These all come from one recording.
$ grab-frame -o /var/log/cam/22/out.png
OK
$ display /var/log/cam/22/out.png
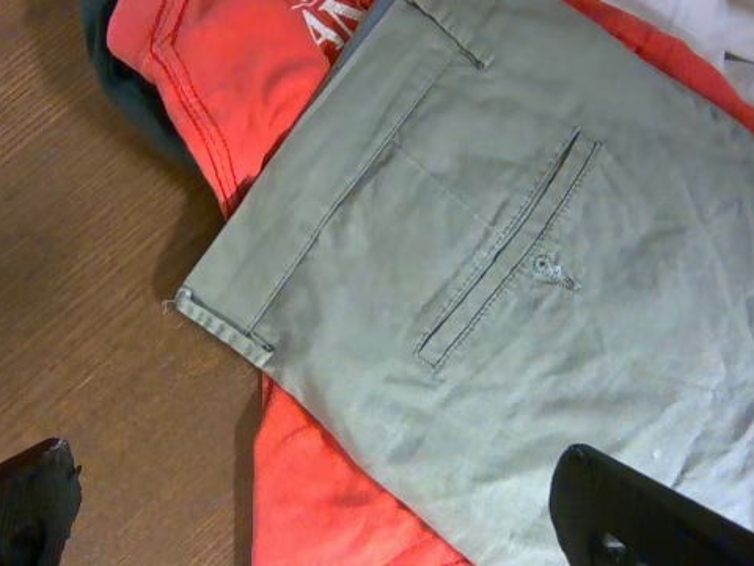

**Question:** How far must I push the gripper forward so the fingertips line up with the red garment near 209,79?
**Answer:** 15.1 cm

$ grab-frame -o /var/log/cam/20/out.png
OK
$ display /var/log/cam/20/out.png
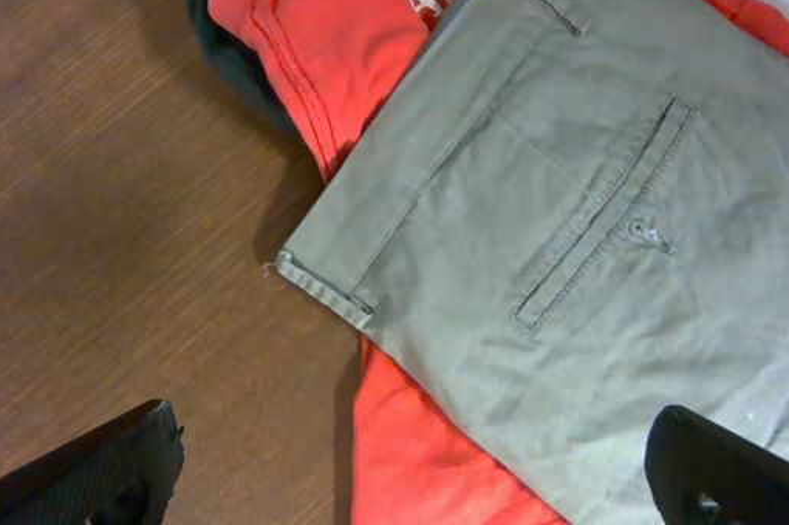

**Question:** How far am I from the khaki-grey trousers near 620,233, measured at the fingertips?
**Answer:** 17.9 cm

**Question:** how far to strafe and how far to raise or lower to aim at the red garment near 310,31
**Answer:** Left 4.4 cm, up 6.6 cm

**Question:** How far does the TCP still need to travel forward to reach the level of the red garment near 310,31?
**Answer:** 15.5 cm

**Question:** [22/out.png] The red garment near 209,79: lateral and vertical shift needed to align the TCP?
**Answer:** Left 4.4 cm, up 6.0 cm

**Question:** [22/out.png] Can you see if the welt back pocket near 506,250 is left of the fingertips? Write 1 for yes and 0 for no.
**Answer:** 0

